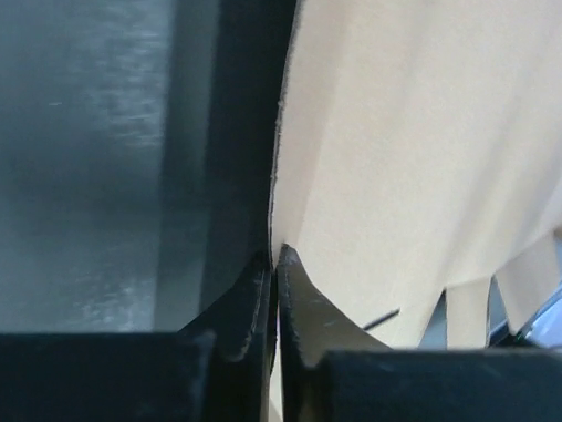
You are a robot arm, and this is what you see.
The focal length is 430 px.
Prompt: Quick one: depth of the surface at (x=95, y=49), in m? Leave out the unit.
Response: 0.097

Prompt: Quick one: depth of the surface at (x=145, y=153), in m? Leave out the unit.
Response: 0.117

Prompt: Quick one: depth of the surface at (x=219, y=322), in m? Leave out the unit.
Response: 0.085

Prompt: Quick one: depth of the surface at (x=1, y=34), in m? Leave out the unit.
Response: 0.084

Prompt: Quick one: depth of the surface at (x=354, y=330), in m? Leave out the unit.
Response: 0.081

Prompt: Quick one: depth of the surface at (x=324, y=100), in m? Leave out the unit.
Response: 0.153

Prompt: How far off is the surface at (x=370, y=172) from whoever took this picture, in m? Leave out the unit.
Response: 0.193

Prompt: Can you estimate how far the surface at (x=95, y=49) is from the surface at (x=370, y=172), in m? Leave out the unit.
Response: 0.128

